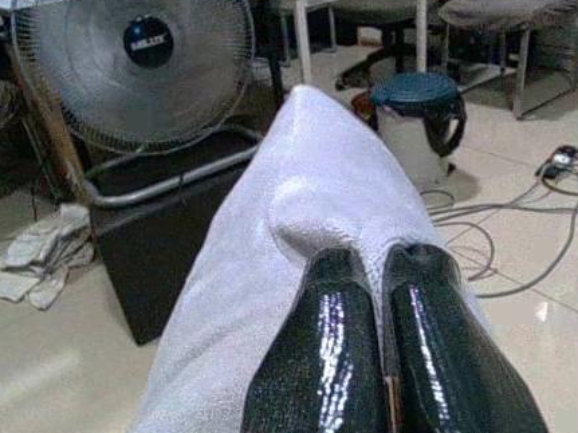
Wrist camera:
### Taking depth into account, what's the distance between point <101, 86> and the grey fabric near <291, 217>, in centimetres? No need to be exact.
100 cm.

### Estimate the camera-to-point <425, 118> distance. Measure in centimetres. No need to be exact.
143 cm.

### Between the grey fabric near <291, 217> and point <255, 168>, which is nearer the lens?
The grey fabric near <291, 217>.

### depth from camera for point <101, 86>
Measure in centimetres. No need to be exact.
103 cm.

